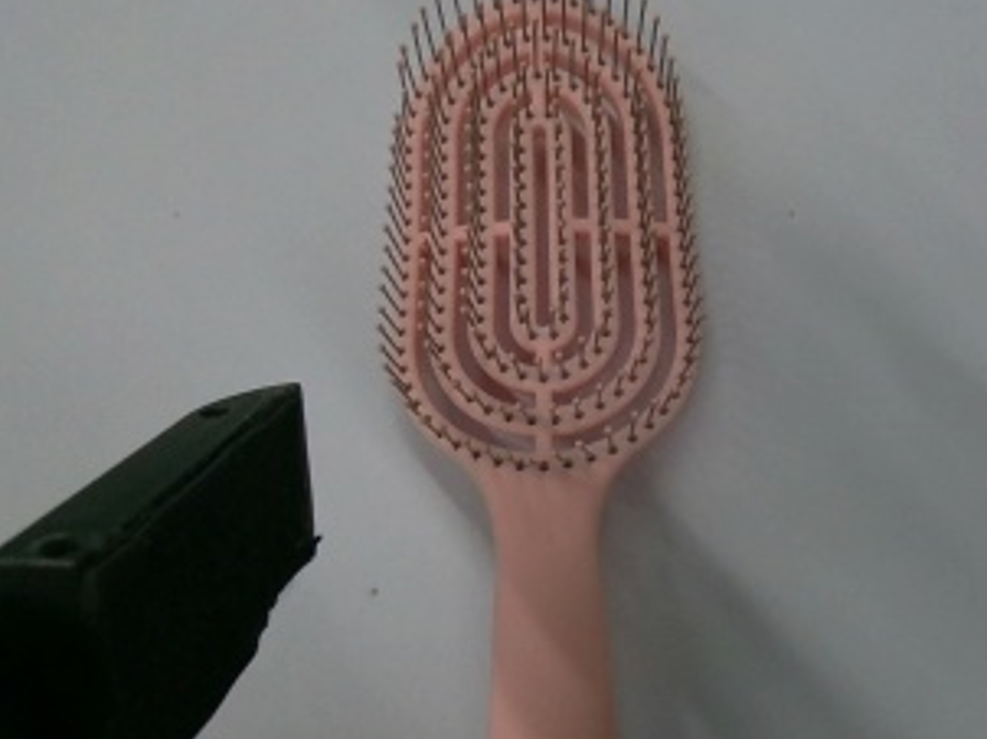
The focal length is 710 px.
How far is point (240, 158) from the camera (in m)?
0.187
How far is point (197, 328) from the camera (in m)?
0.174
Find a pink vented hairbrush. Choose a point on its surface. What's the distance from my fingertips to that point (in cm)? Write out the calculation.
Where the fingertips would meet: pixel (640, 394), depth ~ 11.2 cm
Pink vented hairbrush: pixel (540, 328), depth ~ 15.7 cm
Ahead = object depth - fingertip depth = 15.7 - 11.2 = 4.5 cm
Right of the fingertips ~ -1.8 cm
Down from the fingertips ~ -1.2 cm
Distance = sqrt(ahead**2 + right**2 + down**2) = sqrt(4.5**2 + (-1.8)**2 + (-1.2)**2) = 5.0 cm
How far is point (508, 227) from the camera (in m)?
0.168
